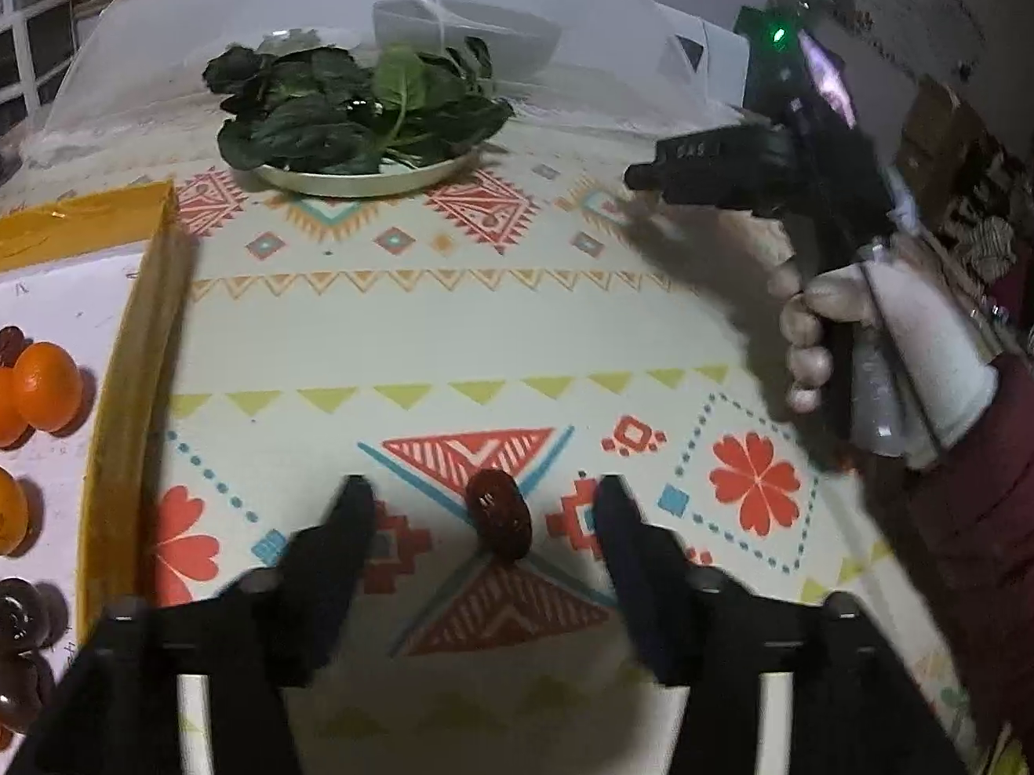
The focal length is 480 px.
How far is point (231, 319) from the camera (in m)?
0.197
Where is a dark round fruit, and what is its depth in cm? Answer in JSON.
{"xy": [496, 502], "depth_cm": 14.7}
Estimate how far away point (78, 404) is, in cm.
14.1
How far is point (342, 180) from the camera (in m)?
0.251
